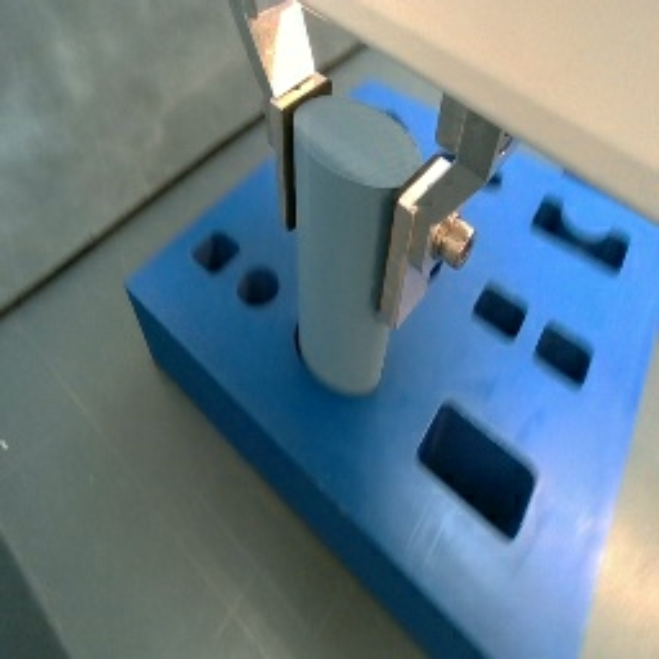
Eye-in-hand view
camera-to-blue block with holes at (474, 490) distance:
7.7 in
